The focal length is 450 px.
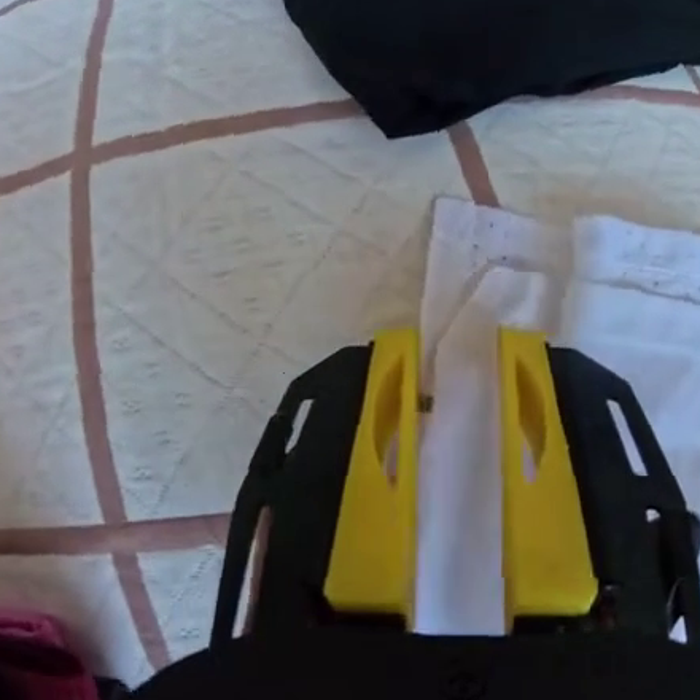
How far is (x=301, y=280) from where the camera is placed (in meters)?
0.167

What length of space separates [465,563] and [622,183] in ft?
0.587

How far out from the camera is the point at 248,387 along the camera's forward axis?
16.0cm

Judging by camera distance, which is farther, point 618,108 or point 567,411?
point 618,108

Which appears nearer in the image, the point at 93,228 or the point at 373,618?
the point at 373,618

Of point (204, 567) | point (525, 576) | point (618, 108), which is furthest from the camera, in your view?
point (618, 108)

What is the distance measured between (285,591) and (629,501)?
0.061 m

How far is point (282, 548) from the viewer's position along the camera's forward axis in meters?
0.072

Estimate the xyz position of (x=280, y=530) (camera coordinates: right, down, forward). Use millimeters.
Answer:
(-13, 31, 75)

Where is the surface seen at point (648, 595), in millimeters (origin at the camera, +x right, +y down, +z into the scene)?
(44, 39, 53)

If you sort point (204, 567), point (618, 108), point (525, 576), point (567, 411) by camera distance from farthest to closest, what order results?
1. point (618, 108)
2. point (204, 567)
3. point (567, 411)
4. point (525, 576)

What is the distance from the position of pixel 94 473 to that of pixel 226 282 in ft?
0.293

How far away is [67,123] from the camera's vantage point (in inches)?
7.36

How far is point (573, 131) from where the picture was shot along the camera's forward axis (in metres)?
0.178

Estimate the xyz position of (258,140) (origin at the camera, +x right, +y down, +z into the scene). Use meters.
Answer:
(-0.042, -0.088, 0.180)

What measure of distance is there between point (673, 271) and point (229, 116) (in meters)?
0.202

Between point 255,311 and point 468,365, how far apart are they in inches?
3.18

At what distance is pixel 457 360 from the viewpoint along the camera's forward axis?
0.520 ft

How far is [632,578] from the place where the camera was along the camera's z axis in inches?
2.18

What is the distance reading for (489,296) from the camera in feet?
0.535

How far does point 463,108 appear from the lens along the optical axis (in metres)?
0.158

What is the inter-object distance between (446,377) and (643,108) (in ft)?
0.603

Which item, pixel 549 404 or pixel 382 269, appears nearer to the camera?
pixel 549 404
